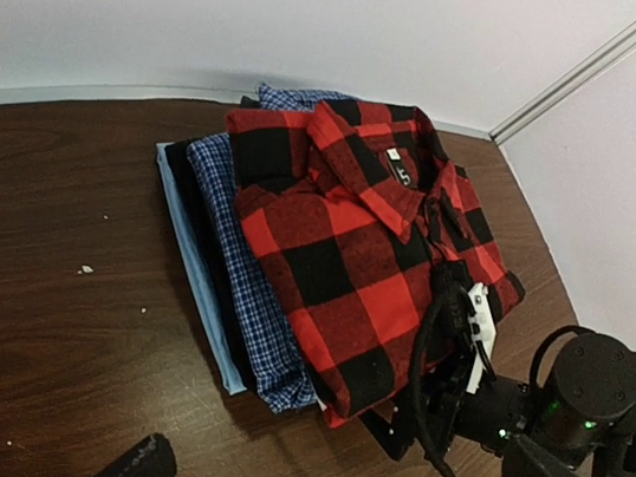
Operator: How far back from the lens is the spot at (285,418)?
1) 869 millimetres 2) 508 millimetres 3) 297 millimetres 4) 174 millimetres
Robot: 3)
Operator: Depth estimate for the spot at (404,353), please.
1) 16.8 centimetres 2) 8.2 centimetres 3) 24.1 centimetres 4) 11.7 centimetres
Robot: 3)
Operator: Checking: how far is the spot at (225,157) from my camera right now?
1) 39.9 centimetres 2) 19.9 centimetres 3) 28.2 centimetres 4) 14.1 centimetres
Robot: 3)
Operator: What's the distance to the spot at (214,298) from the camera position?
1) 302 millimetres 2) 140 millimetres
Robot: 1)
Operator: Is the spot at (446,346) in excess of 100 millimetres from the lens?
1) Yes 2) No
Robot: 1)
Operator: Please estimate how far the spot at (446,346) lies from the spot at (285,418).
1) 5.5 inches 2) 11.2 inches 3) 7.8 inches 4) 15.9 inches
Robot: 1)
